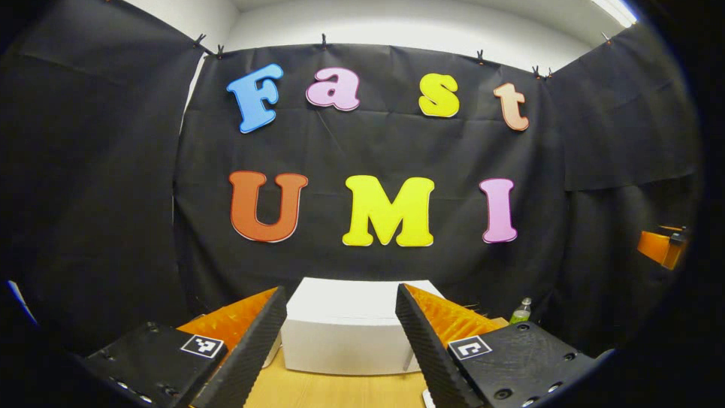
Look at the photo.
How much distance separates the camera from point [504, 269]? It's 83.5 centimetres away.
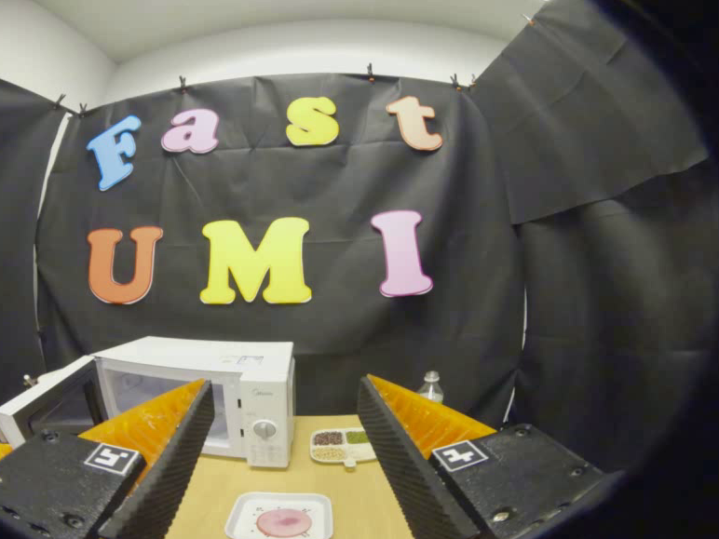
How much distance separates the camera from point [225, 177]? It's 87.6 centimetres away.
